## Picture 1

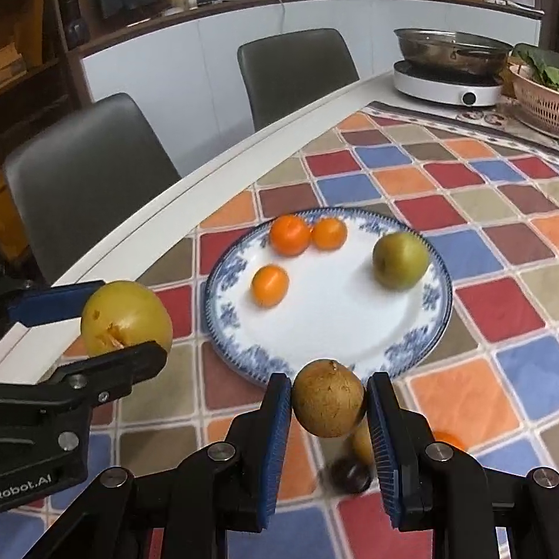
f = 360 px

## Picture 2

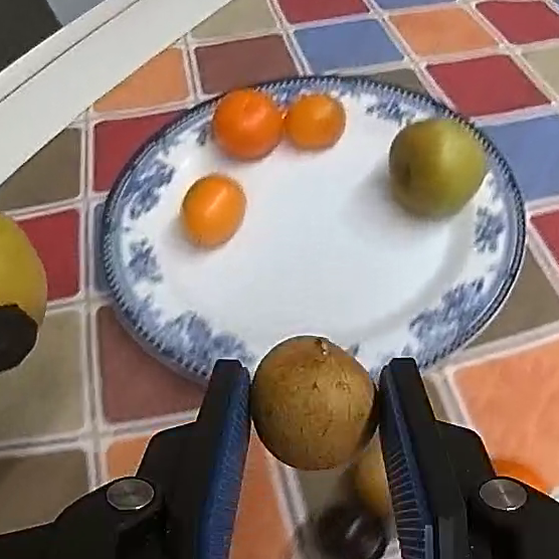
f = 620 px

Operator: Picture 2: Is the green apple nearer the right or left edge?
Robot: right
